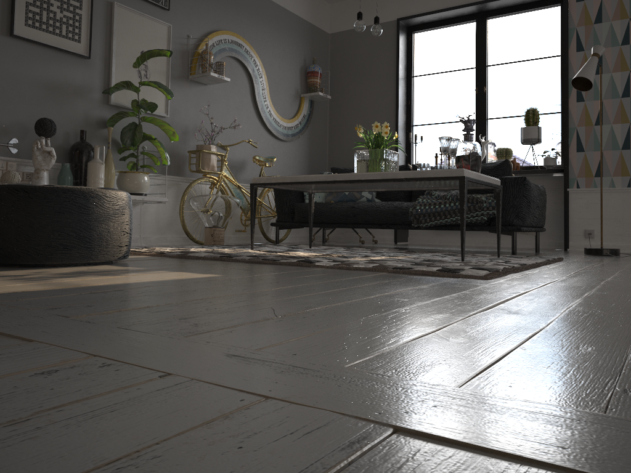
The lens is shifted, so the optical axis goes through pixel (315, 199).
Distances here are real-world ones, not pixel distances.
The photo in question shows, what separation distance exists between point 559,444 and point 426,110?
1572 inches

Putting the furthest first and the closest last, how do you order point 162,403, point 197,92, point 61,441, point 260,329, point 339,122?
1. point 339,122
2. point 197,92
3. point 260,329
4. point 162,403
5. point 61,441

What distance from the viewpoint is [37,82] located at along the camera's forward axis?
3.72 meters

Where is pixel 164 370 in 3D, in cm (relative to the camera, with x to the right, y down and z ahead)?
(-20, 22, 71)

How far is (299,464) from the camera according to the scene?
1.44 ft

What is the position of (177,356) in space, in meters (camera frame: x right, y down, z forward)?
(-0.20, 0.23, 0.79)

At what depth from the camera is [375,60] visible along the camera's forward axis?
6516mm

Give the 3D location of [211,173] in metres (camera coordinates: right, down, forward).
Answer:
(-0.93, -0.23, 4.88)

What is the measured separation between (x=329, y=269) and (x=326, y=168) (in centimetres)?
443

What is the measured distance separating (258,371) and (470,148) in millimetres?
2877

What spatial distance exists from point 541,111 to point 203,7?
3377cm

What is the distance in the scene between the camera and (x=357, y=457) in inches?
18.2

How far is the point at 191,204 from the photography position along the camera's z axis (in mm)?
4463

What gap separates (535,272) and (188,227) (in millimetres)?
3198

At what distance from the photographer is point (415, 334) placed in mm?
982

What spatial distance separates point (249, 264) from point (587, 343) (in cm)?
187

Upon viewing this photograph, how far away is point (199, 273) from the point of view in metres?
2.11

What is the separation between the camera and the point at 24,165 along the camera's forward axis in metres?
3.63

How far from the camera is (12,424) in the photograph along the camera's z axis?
0.52 metres

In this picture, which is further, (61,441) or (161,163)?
(161,163)

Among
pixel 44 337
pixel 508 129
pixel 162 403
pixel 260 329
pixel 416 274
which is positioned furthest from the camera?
pixel 508 129

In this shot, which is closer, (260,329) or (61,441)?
(61,441)

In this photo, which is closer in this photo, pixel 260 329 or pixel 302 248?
pixel 260 329
